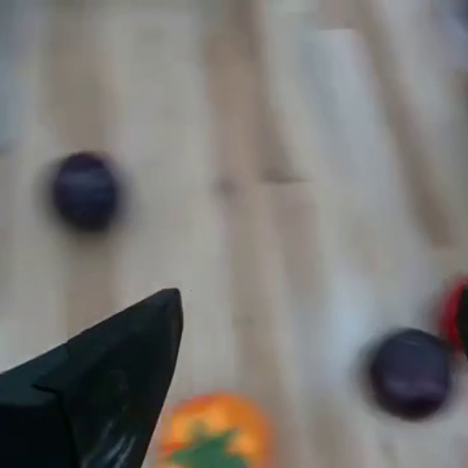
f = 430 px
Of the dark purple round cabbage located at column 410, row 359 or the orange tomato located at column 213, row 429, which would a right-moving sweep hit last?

The dark purple round cabbage.

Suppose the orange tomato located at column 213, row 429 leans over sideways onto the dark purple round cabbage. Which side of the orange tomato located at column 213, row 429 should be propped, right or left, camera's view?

Right.

